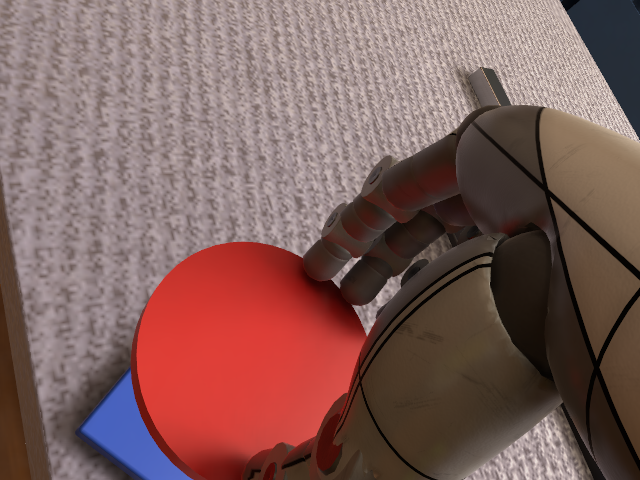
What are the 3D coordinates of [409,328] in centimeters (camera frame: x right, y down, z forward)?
(1.5, 1.5, 9.1)

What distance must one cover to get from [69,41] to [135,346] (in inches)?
10.71

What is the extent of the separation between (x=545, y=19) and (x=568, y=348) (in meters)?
0.984

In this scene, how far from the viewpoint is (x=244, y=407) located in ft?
0.579

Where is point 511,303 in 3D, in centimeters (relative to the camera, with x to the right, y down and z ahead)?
(2.9, 1.0, 8.2)

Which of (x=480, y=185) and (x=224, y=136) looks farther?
(x=224, y=136)

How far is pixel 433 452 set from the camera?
0.301 feet

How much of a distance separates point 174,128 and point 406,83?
0.289m

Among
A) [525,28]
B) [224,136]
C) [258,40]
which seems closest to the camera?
[224,136]

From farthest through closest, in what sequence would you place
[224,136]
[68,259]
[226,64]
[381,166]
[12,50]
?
1. [226,64]
2. [224,136]
3. [12,50]
4. [68,259]
5. [381,166]

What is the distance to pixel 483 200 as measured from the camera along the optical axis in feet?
0.352

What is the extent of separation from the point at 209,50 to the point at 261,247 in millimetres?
274

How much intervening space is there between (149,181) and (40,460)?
0.169 m

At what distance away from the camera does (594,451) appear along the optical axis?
6.7 cm

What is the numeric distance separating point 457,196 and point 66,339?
214 millimetres

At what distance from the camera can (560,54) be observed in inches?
34.40

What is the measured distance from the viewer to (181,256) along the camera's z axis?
335 mm

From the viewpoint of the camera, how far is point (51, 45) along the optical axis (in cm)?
34.9

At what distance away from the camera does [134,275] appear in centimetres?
31.3

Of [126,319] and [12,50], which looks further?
[12,50]

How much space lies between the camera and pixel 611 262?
68mm

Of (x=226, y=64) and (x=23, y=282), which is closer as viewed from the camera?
(x=23, y=282)

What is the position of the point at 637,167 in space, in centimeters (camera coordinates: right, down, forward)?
(4.7, -1.1, 8.1)
